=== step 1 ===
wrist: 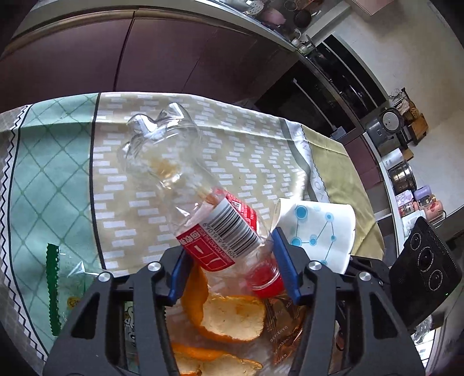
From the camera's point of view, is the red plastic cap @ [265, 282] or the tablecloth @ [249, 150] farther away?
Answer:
The farther one is the tablecloth.
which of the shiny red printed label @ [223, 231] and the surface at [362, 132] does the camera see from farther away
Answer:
The more distant is the surface at [362, 132].
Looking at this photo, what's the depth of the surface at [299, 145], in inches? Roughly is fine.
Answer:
Estimated at 11 inches.
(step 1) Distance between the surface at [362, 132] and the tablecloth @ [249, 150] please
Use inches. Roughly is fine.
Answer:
Straight line: 58 inches.
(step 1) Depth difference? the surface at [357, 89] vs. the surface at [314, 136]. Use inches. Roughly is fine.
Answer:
That's about 34 inches.
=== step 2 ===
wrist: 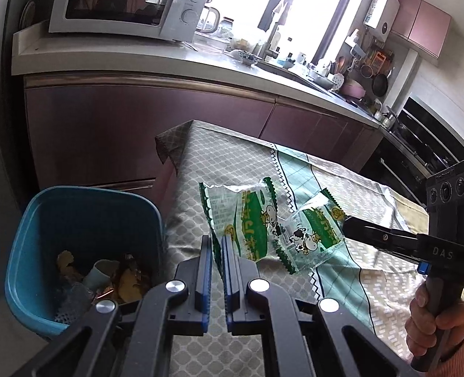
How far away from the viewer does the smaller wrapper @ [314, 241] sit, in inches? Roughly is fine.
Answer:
That's 7 inches.
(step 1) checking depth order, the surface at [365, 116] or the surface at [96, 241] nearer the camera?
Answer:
the surface at [96, 241]
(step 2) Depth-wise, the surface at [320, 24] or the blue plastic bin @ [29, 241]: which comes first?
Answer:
It's the blue plastic bin @ [29, 241].
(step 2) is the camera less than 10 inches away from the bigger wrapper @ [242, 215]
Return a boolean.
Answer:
True
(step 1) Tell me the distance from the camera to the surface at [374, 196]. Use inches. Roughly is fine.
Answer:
Looks like 45 inches.
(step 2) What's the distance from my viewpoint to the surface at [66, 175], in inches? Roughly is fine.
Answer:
19 inches from the camera.
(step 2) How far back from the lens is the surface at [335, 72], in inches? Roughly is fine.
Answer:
About 62 inches from the camera.
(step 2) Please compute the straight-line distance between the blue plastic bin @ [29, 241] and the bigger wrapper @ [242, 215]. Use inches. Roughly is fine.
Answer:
Just about 11 inches.
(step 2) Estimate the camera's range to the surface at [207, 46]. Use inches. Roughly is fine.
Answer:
Its depth is about 27 inches.
